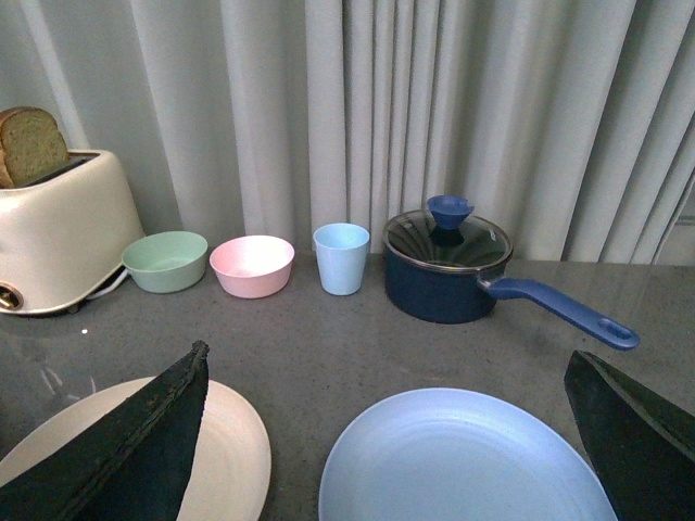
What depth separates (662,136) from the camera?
562 mm

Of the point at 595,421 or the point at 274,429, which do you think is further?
the point at 274,429

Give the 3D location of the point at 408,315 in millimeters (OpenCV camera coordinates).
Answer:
(80, 65, 567)

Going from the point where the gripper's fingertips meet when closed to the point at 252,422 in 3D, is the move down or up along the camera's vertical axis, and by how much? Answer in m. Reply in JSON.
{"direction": "down", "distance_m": 0.117}

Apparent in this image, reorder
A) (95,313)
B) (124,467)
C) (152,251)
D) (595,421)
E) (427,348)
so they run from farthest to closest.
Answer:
1. (152,251)
2. (95,313)
3. (427,348)
4. (595,421)
5. (124,467)

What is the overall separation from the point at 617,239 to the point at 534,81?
280 millimetres

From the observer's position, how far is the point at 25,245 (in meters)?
0.502

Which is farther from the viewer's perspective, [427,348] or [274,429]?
[427,348]

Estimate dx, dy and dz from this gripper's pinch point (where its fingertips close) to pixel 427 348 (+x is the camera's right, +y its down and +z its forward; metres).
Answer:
(0.086, 0.076, 0.412)

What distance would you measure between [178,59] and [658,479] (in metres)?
0.666

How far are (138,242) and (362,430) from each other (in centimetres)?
46.4

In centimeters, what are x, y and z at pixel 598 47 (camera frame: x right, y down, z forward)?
(30.1, -26.2, 51.3)

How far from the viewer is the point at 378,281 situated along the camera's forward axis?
633mm

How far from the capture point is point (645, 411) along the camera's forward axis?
7.7 cm

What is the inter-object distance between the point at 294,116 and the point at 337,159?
3.46 inches

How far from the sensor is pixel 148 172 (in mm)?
706

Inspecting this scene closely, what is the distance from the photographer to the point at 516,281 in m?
0.489

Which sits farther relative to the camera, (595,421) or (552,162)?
(552,162)

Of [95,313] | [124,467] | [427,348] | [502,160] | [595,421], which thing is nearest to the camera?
[124,467]

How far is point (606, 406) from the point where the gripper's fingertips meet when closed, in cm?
4.7

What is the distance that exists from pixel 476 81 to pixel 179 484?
2.023 ft

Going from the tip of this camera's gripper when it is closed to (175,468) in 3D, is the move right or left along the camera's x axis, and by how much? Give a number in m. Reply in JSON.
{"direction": "left", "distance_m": 0.042}

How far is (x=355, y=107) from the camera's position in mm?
583

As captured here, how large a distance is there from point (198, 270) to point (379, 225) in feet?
0.925

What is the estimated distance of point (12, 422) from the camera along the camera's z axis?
0.420 meters

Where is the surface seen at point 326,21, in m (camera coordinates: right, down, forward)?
(-0.026, -0.298, 0.523)

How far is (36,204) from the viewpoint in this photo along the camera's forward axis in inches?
19.72
